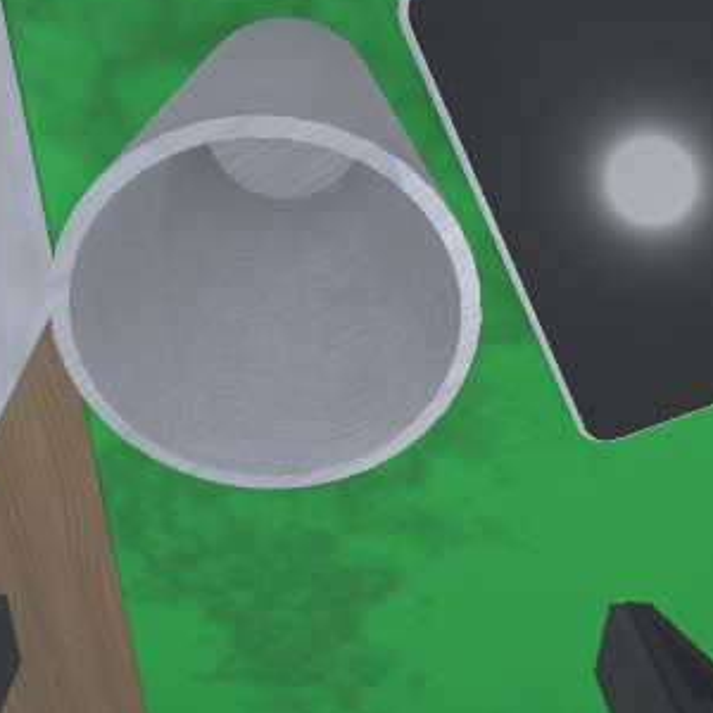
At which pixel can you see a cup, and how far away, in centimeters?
(267, 272), 20.1 centimeters

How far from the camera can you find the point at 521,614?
33.2 cm

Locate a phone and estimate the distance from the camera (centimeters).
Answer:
(628,131), 22.0 centimeters

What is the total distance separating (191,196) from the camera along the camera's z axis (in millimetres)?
200

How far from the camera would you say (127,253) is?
15.9 cm

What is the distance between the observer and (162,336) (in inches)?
6.48

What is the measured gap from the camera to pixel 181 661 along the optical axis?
1.125 feet

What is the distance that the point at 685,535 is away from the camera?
1.019 ft
